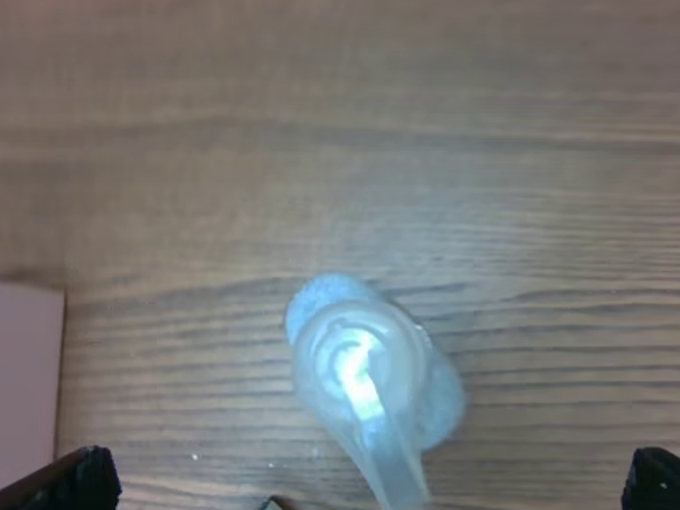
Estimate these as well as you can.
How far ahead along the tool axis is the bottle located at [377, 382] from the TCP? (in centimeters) about 8.2 cm
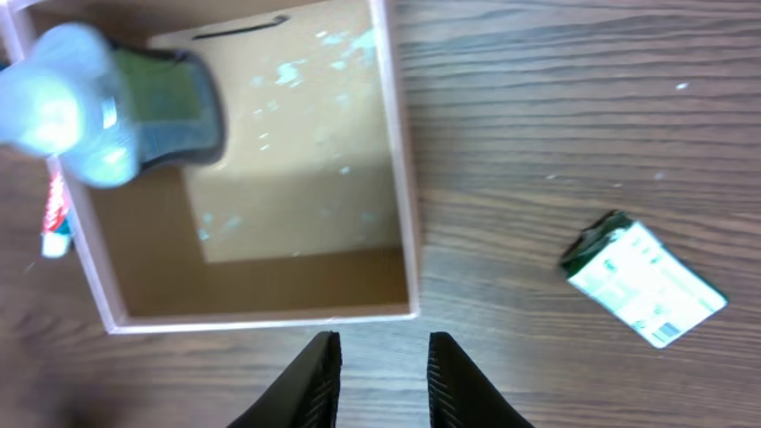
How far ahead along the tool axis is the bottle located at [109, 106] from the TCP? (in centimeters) about 12.8 cm
